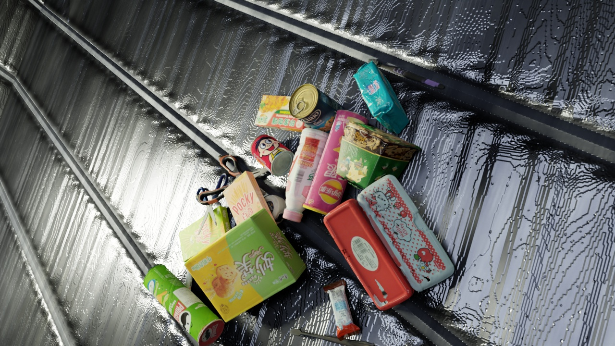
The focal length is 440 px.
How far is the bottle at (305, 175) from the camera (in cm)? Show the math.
Edge pixels: (316, 129), (287, 219)
True size across the line of sight ≈ 20.2 cm
Apparent size = √((316 − 287)² + (219 − 129)²) = 95 px
Depth = focal length × true size ÷ apparent size = 440 × 20.2 ÷ 95 = 93.6 cm
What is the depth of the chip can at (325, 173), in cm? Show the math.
Edge pixels: (354, 112), (318, 212)
True size across the line of sight ≈ 21.5 cm
Apparent size = √((354 − 318)² + (212 − 112)²) = 106 px
Depth = focal length × true size ÷ apparent size = 440 × 21.5 ÷ 106 = 89.2 cm
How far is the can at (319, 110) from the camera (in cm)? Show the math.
Edge pixels: (292, 93), (333, 122)
True size across the line of sight ≈ 10.5 cm
Apparent size = √((333 − 292)² + (122 − 93)²) = 50 px
Depth = focal length × true size ÷ apparent size = 440 × 10.5 ÷ 50 = 92.4 cm
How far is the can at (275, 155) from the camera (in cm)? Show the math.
Edge pixels: (255, 139), (289, 170)
True size across the line of sight ≈ 10.7 cm
Apparent size = √((289 − 255)² + (170 − 139)²) = 46 px
Depth = focal length × true size ÷ apparent size = 440 × 10.7 ÷ 46 = 102.3 cm
